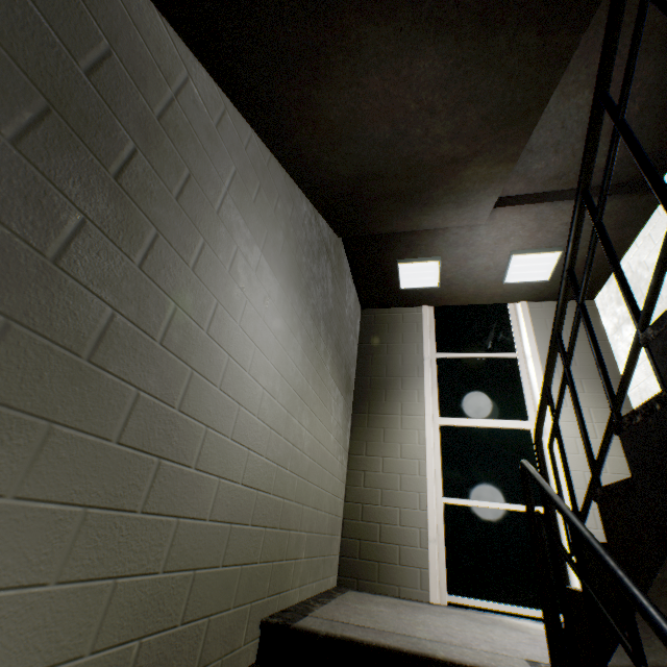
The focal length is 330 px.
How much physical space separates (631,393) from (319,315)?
3.43 metres

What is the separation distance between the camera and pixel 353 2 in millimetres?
1154

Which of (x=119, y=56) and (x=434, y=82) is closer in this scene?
(x=119, y=56)

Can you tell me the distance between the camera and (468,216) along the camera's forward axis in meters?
3.13

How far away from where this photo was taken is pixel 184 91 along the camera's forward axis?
1.30m

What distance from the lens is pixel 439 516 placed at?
3539 mm

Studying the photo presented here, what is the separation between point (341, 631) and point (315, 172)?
274 cm

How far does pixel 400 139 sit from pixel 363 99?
40 cm

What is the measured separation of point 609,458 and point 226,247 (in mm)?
4057

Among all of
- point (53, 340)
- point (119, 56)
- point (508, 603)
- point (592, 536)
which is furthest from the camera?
point (508, 603)

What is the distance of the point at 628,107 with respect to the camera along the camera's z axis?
2.72 meters

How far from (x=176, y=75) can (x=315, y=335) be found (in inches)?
74.9

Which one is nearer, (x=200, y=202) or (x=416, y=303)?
(x=200, y=202)

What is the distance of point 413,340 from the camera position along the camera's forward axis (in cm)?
453

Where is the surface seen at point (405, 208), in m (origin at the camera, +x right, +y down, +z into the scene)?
(0.64, -1.10, 2.94)

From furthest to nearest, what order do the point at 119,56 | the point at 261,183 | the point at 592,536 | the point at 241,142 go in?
the point at 261,183, the point at 241,142, the point at 592,536, the point at 119,56

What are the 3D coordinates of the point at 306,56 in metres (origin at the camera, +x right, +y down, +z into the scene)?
(-0.11, -1.14, 1.37)

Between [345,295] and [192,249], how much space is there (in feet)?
9.07

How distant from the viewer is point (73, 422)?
0.86m

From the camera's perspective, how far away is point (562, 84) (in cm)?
274

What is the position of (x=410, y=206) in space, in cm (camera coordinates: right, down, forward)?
(67, -110, 290)

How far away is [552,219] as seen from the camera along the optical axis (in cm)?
332

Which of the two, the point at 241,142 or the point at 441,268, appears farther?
the point at 441,268
